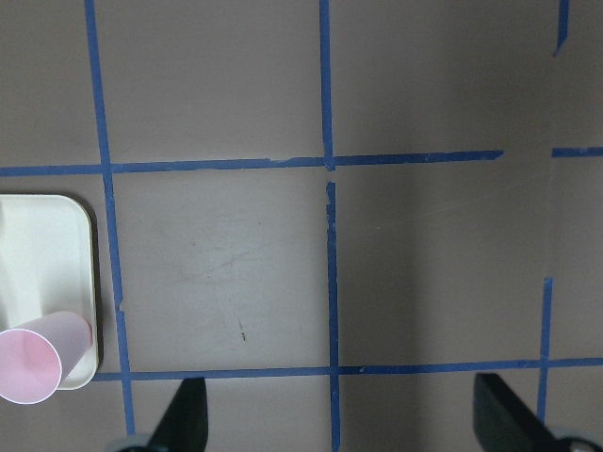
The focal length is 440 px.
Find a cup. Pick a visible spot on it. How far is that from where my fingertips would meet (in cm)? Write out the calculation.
Where the fingertips would meet: at (338, 384), depth ~ 16.0 cm
Cup: at (28, 367), depth ~ 46.1 cm
Ahead = object depth - fingertip depth = 46.1 - 16.0 = 30.1 cm
Right of the fingertips ~ -30.4 cm
Down from the fingertips ~ 9.1 cm
Straight-line distance = sqrt(ahead**2 + right**2 + down**2) = sqrt(30.1**2 + (-30.4)**2 + 9.1**2) = 43.7 cm
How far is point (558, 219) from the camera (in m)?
0.480
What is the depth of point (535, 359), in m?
0.504
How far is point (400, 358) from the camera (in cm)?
50.5
